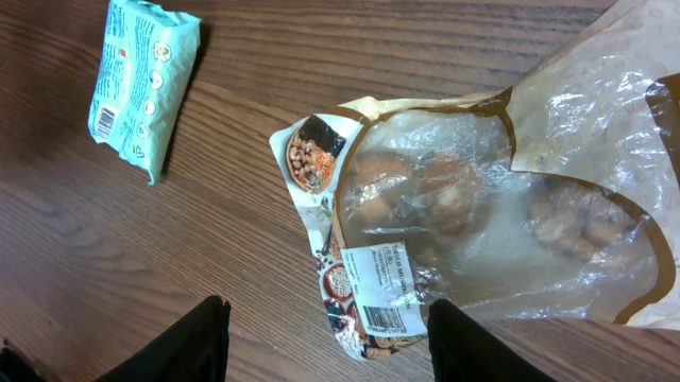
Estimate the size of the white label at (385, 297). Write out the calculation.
Real span ≈ 4.7 cm
Edge pixels: (372, 246), (395, 335)
Apparent span = √((395 − 372)² + (335 − 246)²) = 92 px
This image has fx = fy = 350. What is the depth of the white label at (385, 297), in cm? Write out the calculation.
Depth = focal length × real span / apparent span = 350 × 4.7 / 92 = 17.9 cm
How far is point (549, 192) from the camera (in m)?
0.142
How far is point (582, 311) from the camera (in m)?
0.135
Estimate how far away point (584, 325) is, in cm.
17.1
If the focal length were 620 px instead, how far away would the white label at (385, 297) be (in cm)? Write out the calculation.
Depth = focal length × real span / apparent span = 620 × 4.7 / 92 = 31.7 cm
